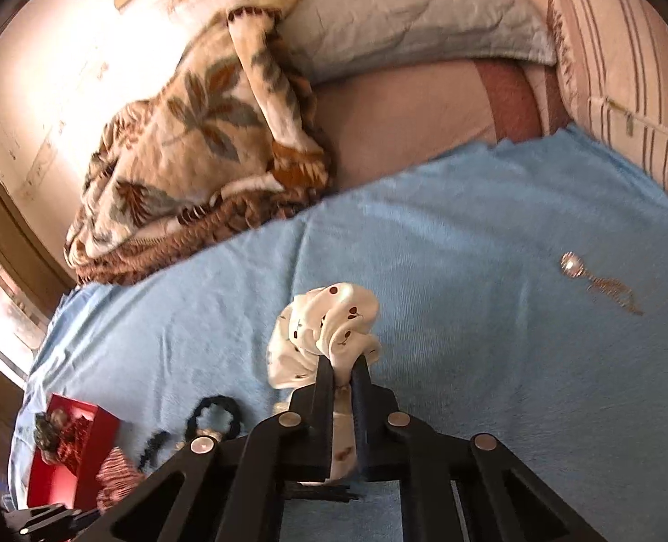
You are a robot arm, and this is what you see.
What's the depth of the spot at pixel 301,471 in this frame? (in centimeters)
The spot at pixel 301,471 sits about 5.9 cm away.
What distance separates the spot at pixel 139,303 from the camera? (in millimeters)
The camera is 396 mm from the spot at pixel 139,303.
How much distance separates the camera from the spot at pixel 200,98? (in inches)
It's roughly 11.5 in from the lens.
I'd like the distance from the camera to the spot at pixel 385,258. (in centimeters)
Around 25.1 cm.
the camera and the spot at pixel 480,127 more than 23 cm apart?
yes
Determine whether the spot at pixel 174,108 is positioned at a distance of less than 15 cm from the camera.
no
